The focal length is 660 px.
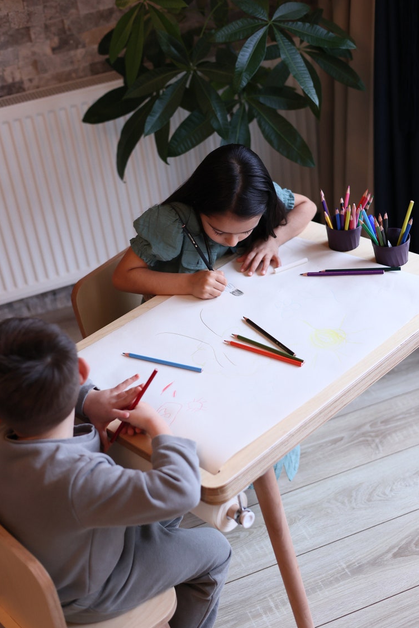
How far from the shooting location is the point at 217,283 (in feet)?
4.63

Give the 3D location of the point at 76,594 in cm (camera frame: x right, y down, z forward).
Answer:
(-21, 43, 102)

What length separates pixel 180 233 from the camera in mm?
1511

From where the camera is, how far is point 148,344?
129 cm

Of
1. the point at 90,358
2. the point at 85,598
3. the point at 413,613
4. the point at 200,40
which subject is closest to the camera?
the point at 85,598

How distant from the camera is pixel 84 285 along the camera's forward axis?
1508 mm

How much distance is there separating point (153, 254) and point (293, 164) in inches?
61.0

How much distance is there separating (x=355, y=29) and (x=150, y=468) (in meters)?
1.90

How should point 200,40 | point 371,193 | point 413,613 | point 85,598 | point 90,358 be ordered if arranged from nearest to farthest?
point 85,598 < point 90,358 < point 413,613 < point 200,40 < point 371,193

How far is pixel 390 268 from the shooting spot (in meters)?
1.41

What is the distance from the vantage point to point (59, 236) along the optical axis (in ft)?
8.54

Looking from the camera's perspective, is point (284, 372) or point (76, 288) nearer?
point (284, 372)

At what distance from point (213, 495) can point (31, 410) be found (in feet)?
0.96

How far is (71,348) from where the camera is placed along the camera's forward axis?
3.13ft

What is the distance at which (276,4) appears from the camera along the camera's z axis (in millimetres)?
2507

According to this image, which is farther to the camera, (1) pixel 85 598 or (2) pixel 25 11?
(2) pixel 25 11

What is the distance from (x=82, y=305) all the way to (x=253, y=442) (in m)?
0.65

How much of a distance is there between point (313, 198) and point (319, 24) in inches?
35.9

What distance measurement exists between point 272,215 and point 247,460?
716 millimetres

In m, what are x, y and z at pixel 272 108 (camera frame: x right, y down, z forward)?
(0.22, -0.72, 2.29)

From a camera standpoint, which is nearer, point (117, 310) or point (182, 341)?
point (182, 341)

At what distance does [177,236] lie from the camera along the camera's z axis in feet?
4.95

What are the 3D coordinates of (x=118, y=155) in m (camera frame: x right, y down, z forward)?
(-0.32, -0.56, 2.33)
